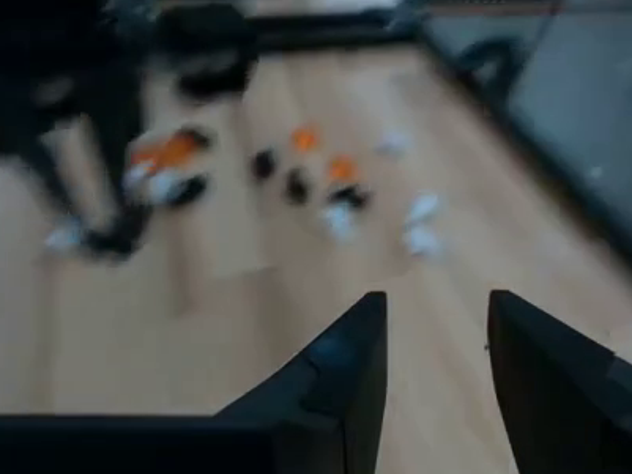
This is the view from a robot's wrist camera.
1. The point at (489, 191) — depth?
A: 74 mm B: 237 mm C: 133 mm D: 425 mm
D
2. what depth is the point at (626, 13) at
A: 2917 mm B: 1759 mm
A
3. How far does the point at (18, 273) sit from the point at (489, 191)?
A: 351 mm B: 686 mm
A
